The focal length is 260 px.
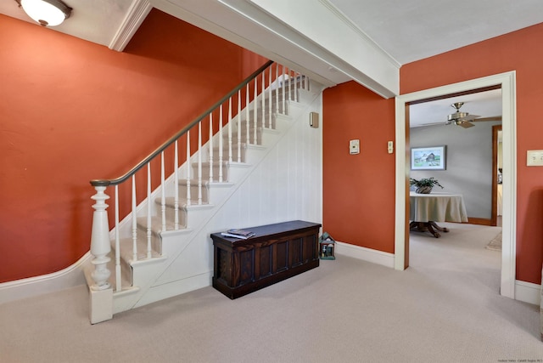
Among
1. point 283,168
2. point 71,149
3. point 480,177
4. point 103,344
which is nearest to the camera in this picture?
point 103,344

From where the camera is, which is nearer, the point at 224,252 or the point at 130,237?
the point at 224,252

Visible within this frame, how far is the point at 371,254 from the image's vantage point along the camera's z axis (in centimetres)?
323

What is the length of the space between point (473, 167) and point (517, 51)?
15.0ft

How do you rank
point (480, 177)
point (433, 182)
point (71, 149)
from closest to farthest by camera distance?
point (71, 149) → point (433, 182) → point (480, 177)

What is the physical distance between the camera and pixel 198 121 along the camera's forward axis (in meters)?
2.44

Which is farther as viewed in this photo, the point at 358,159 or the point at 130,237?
the point at 358,159

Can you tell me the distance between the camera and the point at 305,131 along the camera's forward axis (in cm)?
350

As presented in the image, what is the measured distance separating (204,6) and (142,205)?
214cm

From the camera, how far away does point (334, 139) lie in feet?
11.8

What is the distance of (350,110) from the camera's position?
11.2 feet

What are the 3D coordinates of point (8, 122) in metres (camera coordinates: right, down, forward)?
(-2.23, -0.50, 2.18)

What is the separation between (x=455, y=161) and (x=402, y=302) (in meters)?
5.42

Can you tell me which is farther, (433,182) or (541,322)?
(433,182)

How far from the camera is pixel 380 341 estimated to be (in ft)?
5.45

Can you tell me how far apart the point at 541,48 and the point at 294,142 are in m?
2.38

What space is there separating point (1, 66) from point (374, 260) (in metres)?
4.15

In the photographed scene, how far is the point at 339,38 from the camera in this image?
207cm

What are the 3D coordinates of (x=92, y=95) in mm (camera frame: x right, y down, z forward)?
(-1770, -845, 2535)

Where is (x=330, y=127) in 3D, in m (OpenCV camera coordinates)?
(0.83, -0.77, 3.64)

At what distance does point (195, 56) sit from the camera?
3.23m

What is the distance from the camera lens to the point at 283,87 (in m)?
3.22

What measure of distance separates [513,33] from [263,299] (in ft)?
10.4
